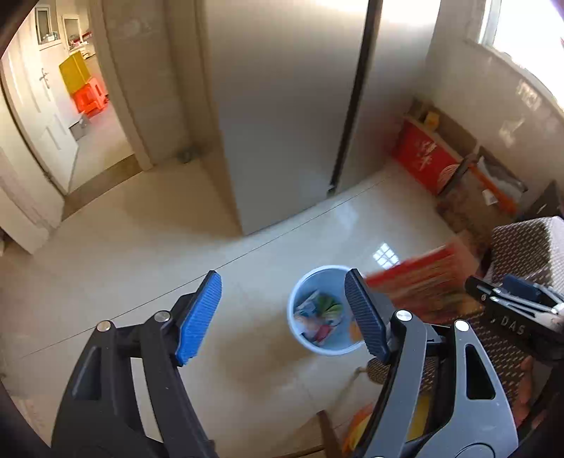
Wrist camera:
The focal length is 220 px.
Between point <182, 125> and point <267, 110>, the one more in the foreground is point <267, 110>.
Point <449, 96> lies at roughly 0.846 m from the camera.
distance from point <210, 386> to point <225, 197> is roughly 0.736 m
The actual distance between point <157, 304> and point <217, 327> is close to 0.269 m.
